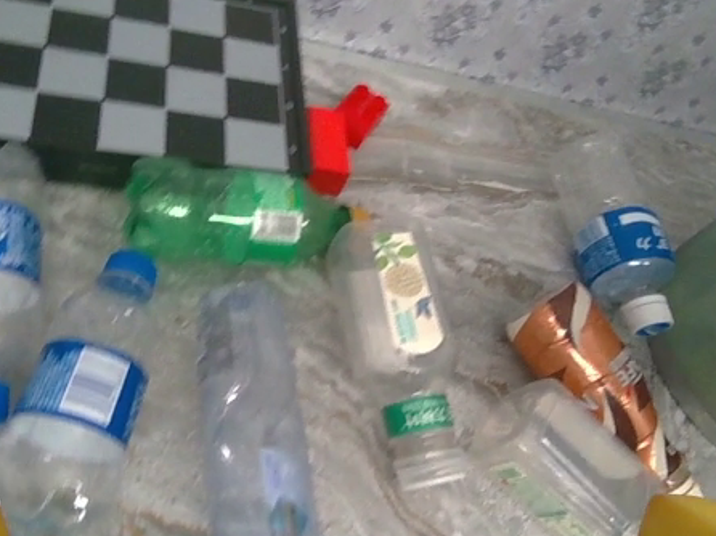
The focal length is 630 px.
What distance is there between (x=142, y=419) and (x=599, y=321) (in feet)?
0.962

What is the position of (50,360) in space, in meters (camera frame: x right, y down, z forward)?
(-0.150, 0.045, 0.294)

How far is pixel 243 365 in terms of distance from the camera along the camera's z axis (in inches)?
12.86

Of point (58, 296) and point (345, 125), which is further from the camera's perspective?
point (345, 125)

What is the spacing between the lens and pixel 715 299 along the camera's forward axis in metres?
0.462

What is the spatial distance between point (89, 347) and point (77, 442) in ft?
0.154

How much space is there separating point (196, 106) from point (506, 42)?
1.065 ft

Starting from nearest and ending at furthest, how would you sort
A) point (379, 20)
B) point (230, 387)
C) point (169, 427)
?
point (230, 387), point (169, 427), point (379, 20)

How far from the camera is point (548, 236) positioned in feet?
1.749

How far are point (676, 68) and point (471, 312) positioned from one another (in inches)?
14.79

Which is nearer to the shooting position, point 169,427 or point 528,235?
point 169,427

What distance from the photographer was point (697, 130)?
2.346 feet

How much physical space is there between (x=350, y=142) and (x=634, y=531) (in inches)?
13.19

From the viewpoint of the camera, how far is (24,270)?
0.318m

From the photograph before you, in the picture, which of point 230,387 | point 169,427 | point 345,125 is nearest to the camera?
point 230,387

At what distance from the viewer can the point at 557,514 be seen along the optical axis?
0.363m

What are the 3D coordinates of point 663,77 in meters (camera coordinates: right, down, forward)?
(0.305, -0.190, 0.660)

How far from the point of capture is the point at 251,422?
1.033 ft

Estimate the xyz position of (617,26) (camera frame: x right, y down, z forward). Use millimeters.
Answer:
(237, -221, 603)

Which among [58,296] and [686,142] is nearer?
[58,296]

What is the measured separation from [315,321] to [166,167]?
136 mm

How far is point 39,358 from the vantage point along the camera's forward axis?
301 millimetres

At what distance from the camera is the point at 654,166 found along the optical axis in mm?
638
